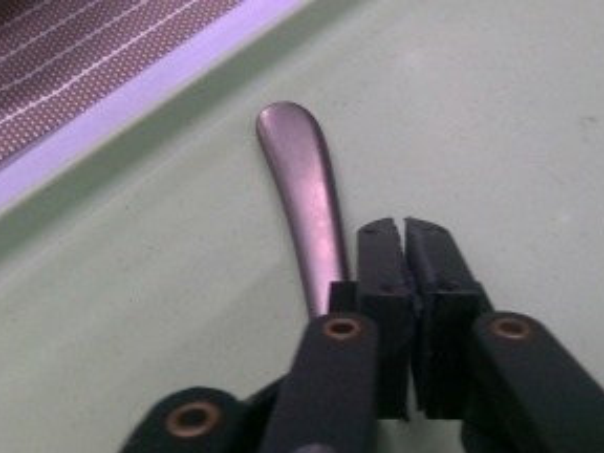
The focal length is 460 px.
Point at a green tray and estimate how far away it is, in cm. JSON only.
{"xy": [590, 158], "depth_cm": 13.9}
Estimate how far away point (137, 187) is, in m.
0.132
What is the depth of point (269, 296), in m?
0.120
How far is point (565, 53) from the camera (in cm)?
15.5
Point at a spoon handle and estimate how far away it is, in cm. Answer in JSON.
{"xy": [300, 179], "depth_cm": 12.9}
